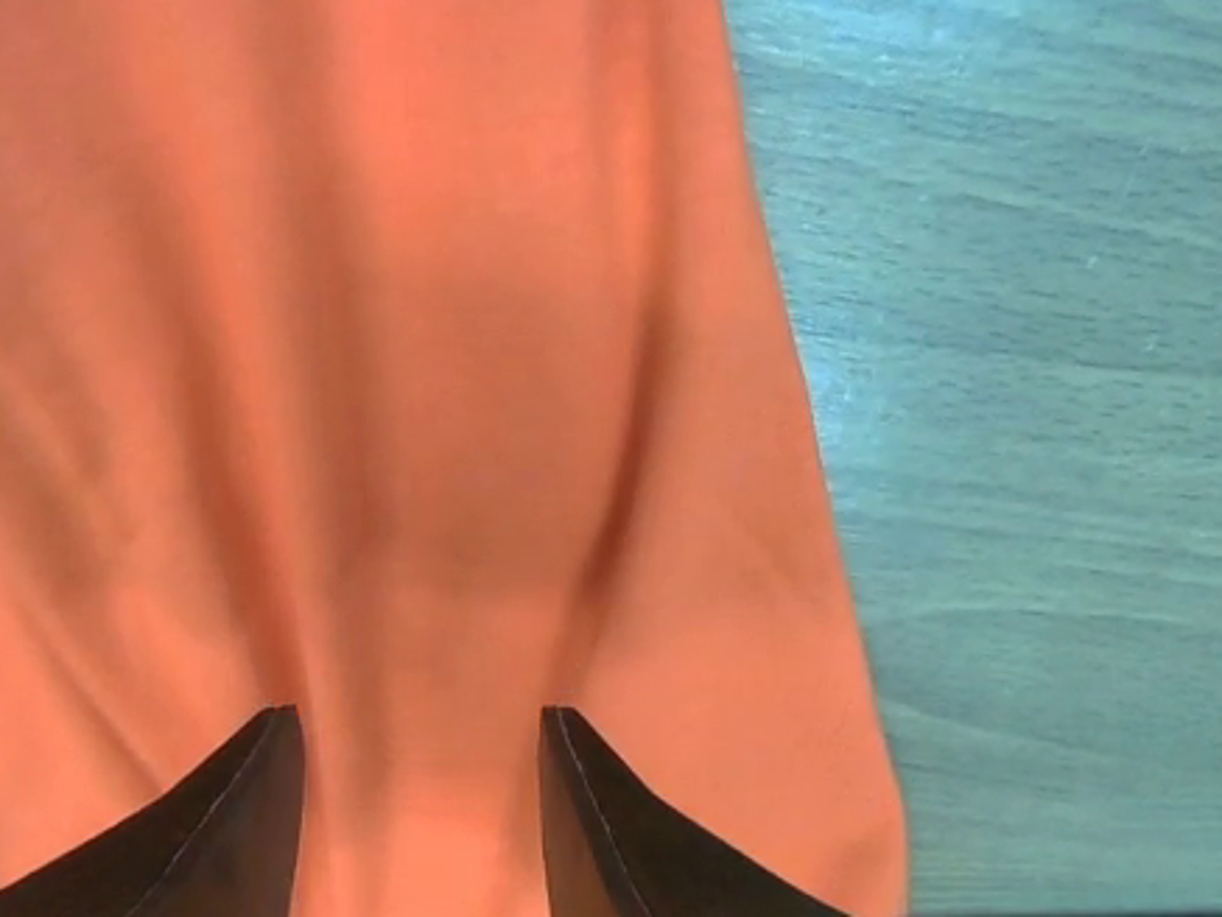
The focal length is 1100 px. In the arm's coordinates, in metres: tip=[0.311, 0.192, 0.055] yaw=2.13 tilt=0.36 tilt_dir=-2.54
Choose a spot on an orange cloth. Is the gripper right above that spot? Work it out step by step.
Orange cloth: at (113, 328)
Spot straight below the gripper: (427, 581)
Gap right in the image ≈ -0.046 m
Gap up in the image ≈ 0.044 m
Image right, in the arm's axes = (cos(yaw), sin(yaw)) = (cos(2.13), sin(2.13)) = (-0.531, 0.848)
Image up, in the arm's axes = (-sin(yaw), cos(yaw)) = (-0.848, -0.531)
Move = gap right × image right + gap up × image up = -0.046 × (-0.531, 0.848) + 0.044 × (-0.848, -0.531) = (-0.013, -0.062) m
New position = tip + move = (0.311, 0.192) + (-0.013, -0.062) = (0.298, 0.130) m
Length of the move = √((-0.013)² + (-0.062)²) = 0.063 m
Lined up (within 0.02 m)? 0.063 ≥ 0.02, so no
